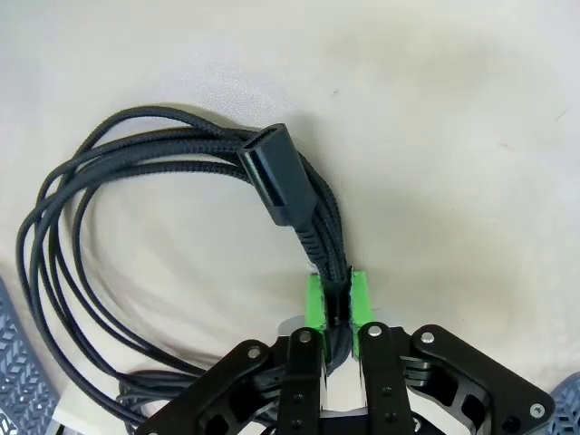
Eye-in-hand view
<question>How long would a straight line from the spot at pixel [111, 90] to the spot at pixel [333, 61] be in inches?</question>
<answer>3.7</answer>
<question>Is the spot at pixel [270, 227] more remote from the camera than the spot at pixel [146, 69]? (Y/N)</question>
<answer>Y</answer>
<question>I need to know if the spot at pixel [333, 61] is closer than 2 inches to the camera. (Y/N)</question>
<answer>N</answer>
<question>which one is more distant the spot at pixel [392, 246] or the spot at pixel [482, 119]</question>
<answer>spot at pixel [392, 246]</answer>
